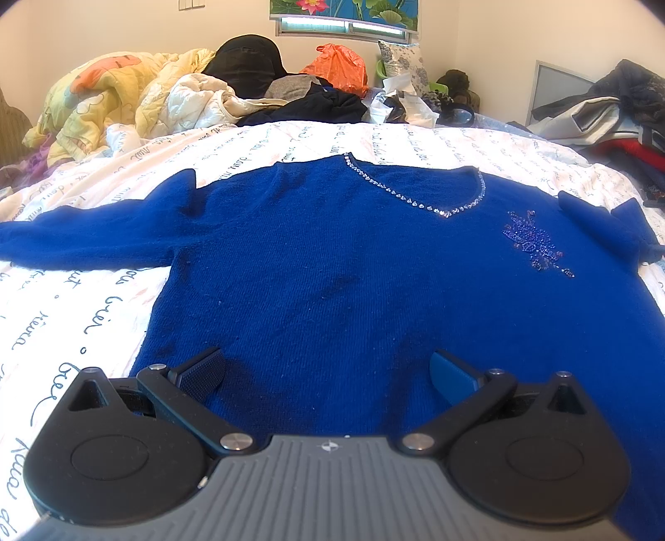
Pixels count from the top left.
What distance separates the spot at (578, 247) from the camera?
Close to 23.8 cm.
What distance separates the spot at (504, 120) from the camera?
Close to 204.1 cm.
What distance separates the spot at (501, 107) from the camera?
Close to 202.7 cm.
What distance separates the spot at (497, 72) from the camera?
Close to 189.8 cm.
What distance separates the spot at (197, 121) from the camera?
Close to 61.3 cm.
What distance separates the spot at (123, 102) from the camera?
Close to 57.9 cm.
